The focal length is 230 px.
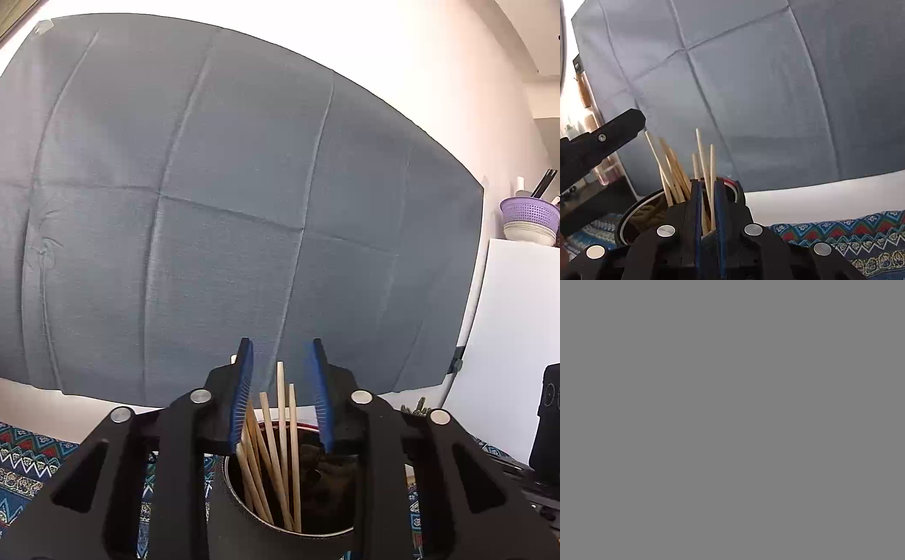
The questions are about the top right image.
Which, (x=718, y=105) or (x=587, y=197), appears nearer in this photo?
(x=718, y=105)

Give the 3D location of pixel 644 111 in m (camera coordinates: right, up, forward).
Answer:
(-0.208, 0.066, 0.512)

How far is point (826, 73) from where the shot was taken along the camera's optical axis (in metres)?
0.32

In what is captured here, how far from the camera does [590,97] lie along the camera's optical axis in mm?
594

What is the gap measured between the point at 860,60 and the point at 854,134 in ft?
0.39

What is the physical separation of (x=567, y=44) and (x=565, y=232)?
59.9 centimetres

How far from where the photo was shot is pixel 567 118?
2.303 feet

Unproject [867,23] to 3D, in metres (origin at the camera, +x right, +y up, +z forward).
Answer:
(0.207, 0.166, 0.261)

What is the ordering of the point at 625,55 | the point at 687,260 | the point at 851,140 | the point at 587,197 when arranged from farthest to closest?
the point at 587,197 > the point at 625,55 > the point at 851,140 > the point at 687,260

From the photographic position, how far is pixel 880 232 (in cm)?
23.9

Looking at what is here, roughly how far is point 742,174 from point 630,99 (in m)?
0.33

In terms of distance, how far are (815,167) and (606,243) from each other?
466 millimetres

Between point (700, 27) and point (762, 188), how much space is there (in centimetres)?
33.3

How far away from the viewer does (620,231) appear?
0.501ft

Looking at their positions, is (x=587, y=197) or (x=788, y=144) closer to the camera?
(x=788, y=144)

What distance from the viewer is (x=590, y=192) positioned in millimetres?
591

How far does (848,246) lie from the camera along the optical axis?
0.25m

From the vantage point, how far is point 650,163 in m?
0.57

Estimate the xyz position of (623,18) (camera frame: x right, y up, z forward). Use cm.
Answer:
(-25.0, 28.9, 43.3)

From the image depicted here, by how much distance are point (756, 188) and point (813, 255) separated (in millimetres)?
398

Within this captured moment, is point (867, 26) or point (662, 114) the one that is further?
point (662, 114)

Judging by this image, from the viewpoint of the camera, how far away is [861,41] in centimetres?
27.6

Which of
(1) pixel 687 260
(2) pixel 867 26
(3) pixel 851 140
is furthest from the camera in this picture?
(3) pixel 851 140
